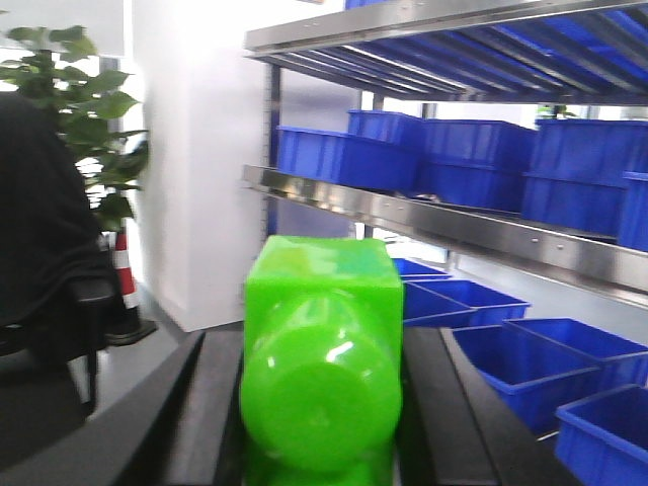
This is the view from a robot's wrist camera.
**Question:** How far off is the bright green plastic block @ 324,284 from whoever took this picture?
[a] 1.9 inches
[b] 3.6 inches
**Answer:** b

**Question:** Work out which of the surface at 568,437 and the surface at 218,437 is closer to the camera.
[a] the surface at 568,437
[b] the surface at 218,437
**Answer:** b

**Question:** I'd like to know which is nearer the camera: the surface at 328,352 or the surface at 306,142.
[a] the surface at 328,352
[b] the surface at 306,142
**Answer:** a

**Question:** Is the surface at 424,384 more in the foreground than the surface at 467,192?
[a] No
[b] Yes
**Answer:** b

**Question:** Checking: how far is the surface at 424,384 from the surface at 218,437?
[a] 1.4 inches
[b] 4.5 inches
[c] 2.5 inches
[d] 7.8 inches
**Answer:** a

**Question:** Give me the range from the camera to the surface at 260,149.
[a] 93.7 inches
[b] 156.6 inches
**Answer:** a

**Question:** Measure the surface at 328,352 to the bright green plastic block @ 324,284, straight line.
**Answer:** 0.6 inches

